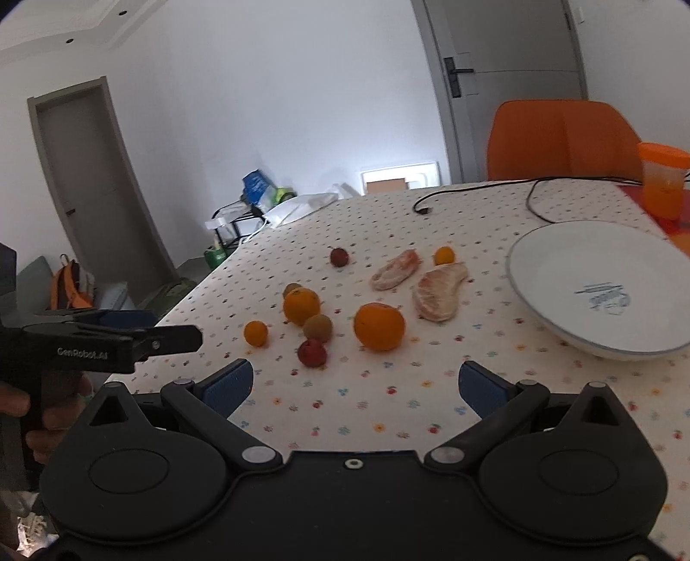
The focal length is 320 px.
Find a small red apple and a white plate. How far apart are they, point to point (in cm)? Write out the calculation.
Small red apple: at (312, 355), depth ≈ 26.2 cm
White plate: at (612, 287), depth ≈ 23.4 cm
Offset in the image plane ≈ 28.6 cm
Depth offset = 26.2 − 23.4 = 2.8 cm
Distance = √(offset in the image plane² + depth offset²) = √(28.6² + 2.8²) = 28.7 cm
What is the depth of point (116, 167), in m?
2.001
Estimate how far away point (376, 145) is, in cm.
176.0
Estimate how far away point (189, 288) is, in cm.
238.2
